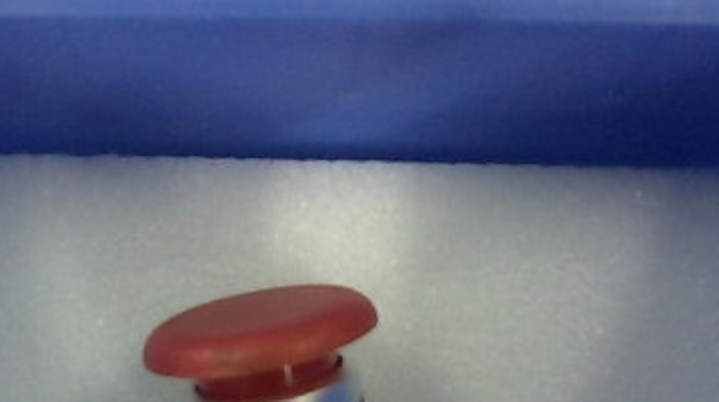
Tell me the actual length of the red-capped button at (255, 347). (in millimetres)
Somewhere around 37 mm.

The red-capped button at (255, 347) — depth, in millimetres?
It's about 143 mm away.

